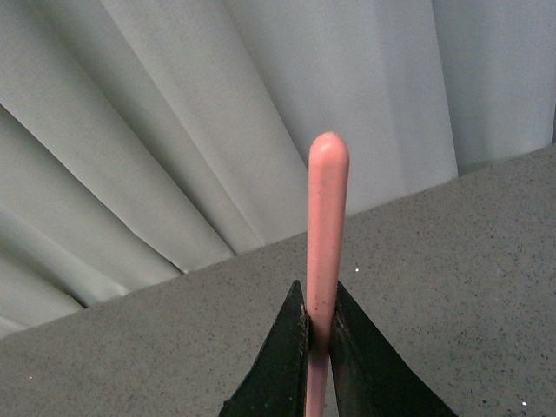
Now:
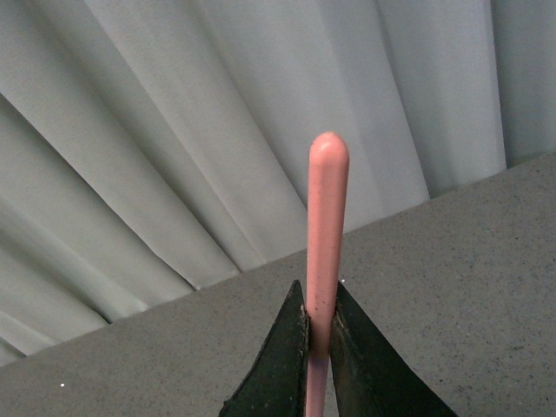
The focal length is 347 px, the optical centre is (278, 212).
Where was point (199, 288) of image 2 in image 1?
[187, 272]
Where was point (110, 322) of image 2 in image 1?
[86, 307]
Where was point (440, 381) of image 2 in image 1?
[484, 403]
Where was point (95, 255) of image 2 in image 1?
[63, 234]
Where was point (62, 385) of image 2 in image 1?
[29, 378]
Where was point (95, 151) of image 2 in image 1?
[51, 104]
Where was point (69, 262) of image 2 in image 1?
[34, 241]
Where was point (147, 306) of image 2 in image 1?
[127, 290]
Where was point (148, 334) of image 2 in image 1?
[129, 323]
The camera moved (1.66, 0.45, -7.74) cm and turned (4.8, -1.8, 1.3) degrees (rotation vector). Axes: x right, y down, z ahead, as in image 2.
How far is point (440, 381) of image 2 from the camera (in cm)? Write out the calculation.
In image 1: (484, 403)
Lens distortion: small
Without the rotation = (484, 403) rotated by (-4.8, 1.8, -1.3) degrees = (515, 442)
Shift in x = 515 - 440 = 75 px
Pixels from centre = 515 - 278 = 237 px
Depth = (focal length * move right - pixels from centre * move ahead) / shift = (347 * 1.66 - 237 * (-7.74)) / 75 = (576.02 - (-1834.38)) / 75 = 2410.4 / 75 = 32.1 cm
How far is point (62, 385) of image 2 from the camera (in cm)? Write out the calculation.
In image 1: (29, 378)
Lens distortion: small
Without the rotation = (29, 378) rotated by (-4.8, 1.8, -1.3) degrees = (39, 417)
Shift in y = 417 - 385 = 32 px
Pixels from centre = 417 - 212 = 205 px
Depth = (focal length * move down - pixels from centre * move ahead) / shift = (347 * 0.45 - 205 * (-7.74)) / 32 = (156.15 - (-1586.7)) / 32 = 1742.85 / 32 = 54.5 cm
